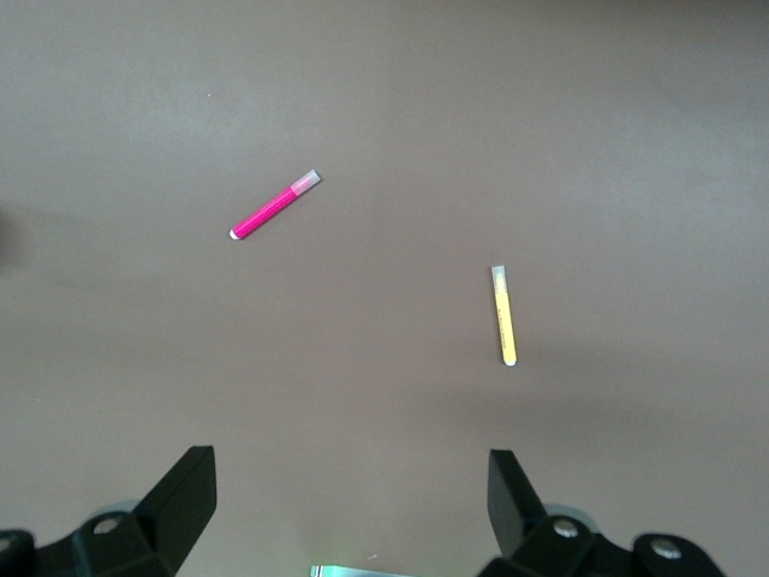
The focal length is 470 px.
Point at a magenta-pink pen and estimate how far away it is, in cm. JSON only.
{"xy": [310, 179], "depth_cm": 57.8}
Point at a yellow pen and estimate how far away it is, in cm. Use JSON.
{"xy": [498, 271], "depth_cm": 59.6}
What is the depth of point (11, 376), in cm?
62.6
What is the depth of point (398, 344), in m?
0.62
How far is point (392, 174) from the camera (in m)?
0.58
